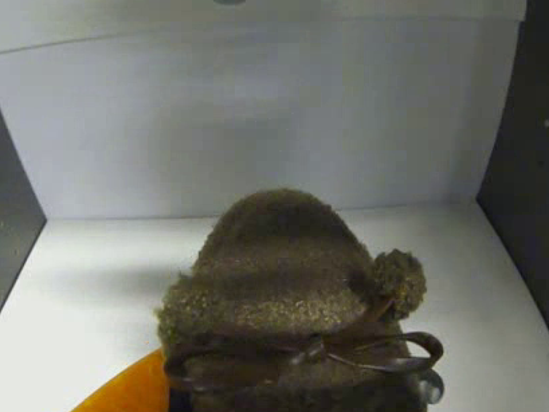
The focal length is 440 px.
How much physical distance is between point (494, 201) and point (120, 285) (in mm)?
259

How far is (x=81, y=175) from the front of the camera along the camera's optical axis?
0.279 meters

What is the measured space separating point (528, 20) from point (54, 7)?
27.7 centimetres

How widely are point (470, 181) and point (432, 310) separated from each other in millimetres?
122

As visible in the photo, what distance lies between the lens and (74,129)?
0.832 feet

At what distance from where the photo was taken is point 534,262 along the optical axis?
0.786ft

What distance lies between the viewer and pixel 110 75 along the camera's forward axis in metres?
0.230

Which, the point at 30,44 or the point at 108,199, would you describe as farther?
the point at 108,199

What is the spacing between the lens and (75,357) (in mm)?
203

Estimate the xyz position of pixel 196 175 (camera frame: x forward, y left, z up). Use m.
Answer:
(0.284, 0.051, 0.023)

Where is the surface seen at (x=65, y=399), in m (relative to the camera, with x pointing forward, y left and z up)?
(0.181, 0.097, -0.114)

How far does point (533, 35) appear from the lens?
0.685 feet

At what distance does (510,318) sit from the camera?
226mm

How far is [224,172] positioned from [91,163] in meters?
0.089

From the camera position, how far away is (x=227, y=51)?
0.226m

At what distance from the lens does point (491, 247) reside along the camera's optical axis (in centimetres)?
27.5

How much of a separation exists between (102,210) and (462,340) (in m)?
0.256

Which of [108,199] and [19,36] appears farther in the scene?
[108,199]

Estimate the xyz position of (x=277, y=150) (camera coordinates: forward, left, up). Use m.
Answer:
(0.275, -0.002, 0.039)

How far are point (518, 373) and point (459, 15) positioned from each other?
22.8cm
